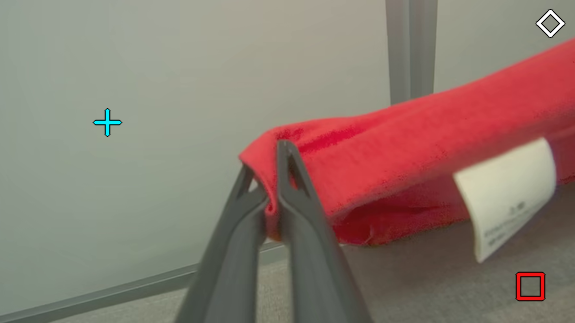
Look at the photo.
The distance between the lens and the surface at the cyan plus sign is 0.365 m.
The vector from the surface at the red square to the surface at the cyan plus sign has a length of 0.409 m.
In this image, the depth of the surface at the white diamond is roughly 0.406 m.
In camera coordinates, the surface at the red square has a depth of 0.173 m.
